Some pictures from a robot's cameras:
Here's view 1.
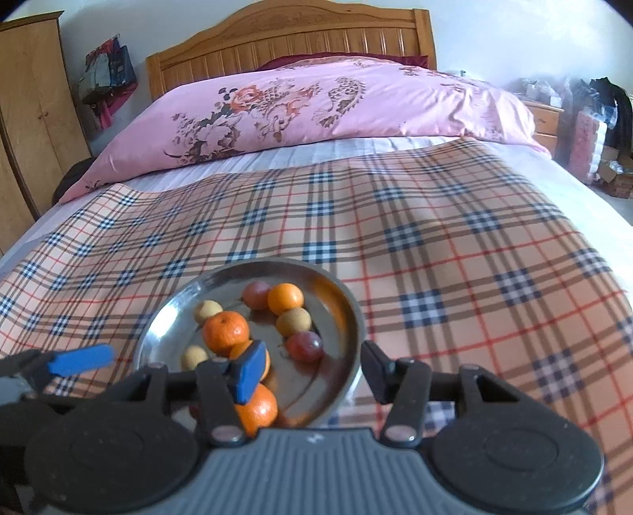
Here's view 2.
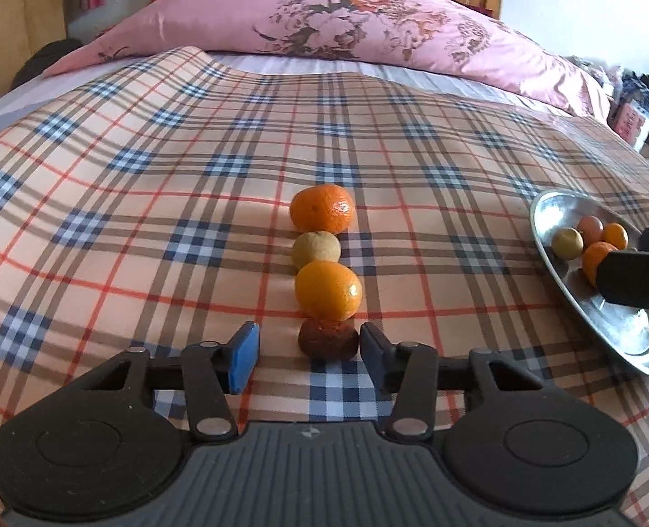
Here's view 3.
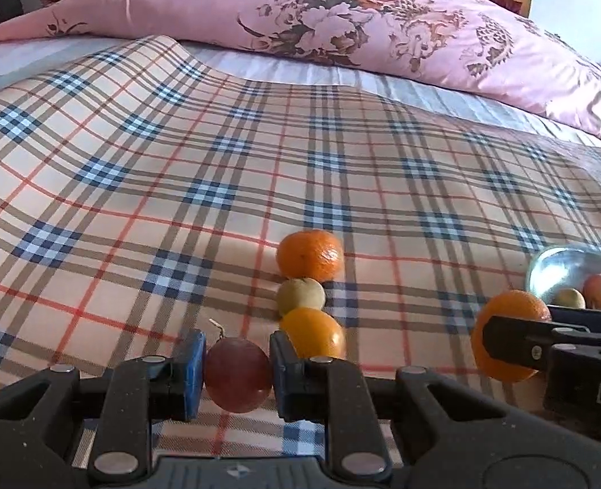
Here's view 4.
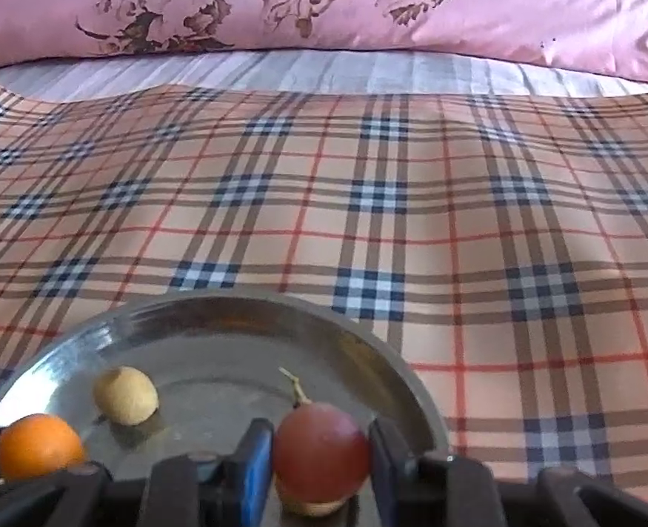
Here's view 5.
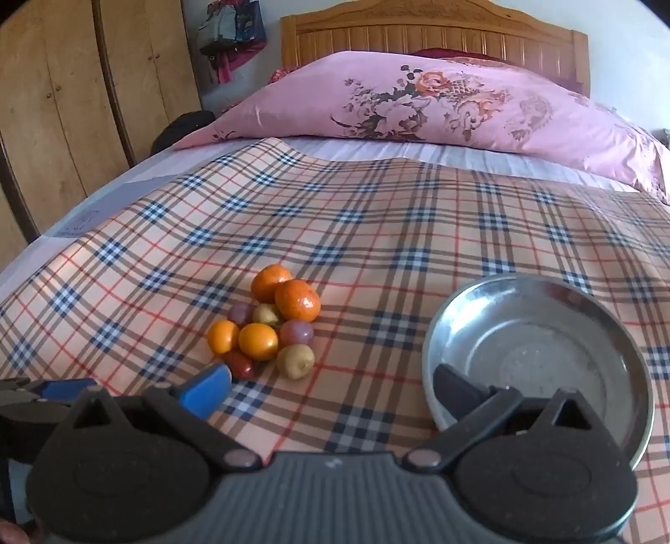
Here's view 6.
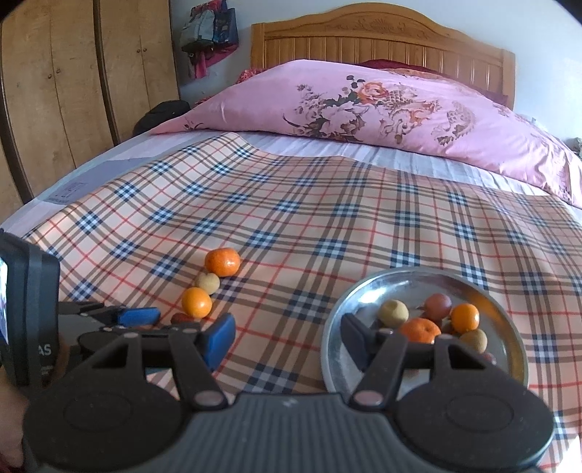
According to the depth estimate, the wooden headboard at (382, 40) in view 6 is 135 cm from the camera.
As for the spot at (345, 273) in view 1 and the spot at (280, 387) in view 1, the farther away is the spot at (345, 273) in view 1.
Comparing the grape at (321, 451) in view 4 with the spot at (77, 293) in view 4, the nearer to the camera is the grape at (321, 451) in view 4.
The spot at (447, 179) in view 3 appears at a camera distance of 42 cm.
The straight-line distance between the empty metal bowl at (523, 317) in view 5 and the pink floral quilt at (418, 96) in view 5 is 65 cm.
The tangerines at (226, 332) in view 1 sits 24 cm from the camera.
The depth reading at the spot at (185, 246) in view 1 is 42 cm.
